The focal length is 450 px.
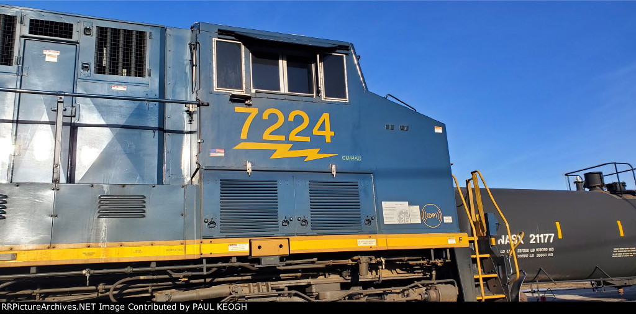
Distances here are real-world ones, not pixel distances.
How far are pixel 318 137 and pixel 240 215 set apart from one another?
1.72m

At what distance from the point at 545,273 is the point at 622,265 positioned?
221 centimetres

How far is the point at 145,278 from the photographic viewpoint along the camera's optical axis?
5840 mm

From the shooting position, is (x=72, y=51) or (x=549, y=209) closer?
(x=72, y=51)

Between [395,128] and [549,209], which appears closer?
[395,128]

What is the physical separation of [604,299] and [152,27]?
13.8 m

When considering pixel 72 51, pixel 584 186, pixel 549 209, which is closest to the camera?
pixel 72 51

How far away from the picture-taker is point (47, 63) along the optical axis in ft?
21.5

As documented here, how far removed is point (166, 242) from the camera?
232 inches

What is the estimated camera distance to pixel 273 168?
6.62m

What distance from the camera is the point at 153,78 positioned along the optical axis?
22.8ft

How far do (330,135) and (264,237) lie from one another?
1.89 metres

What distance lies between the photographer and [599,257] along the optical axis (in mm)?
9859

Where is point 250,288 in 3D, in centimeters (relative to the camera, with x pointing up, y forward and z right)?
(-190, 644, -98)

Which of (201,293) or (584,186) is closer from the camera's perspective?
(201,293)

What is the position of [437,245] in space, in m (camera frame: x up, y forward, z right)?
(-1.41, 7.11, 1.91)

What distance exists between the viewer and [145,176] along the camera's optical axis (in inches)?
256

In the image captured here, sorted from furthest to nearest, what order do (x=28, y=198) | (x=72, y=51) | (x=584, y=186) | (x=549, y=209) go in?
1. (x=584, y=186)
2. (x=549, y=209)
3. (x=72, y=51)
4. (x=28, y=198)

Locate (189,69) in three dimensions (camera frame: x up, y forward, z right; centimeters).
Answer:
(138, 701, -203)

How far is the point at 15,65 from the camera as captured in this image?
252 inches

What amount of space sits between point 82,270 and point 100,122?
2.14 meters

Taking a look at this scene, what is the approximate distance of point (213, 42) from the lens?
6.82 meters

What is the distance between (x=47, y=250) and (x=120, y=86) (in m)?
2.63
